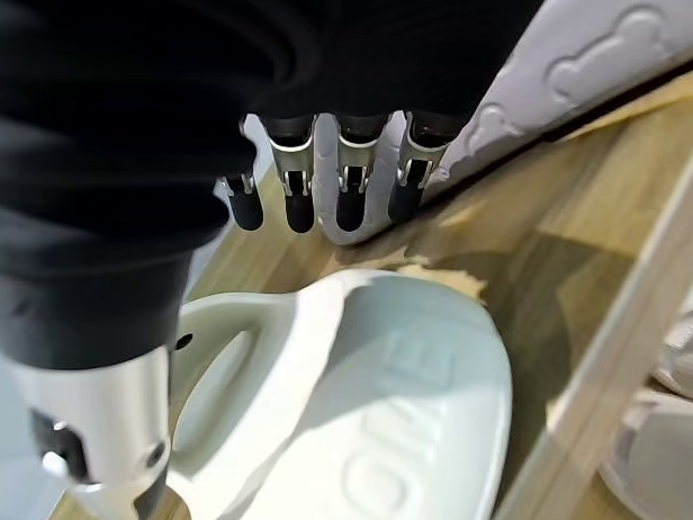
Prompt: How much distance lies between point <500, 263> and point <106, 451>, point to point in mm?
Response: 142 millimetres

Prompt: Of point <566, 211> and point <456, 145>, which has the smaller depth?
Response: point <566, 211>

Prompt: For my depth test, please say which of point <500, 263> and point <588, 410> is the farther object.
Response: point <500, 263>

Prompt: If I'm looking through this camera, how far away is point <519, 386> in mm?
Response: 112 millimetres

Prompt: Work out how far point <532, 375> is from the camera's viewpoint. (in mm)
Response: 111 millimetres

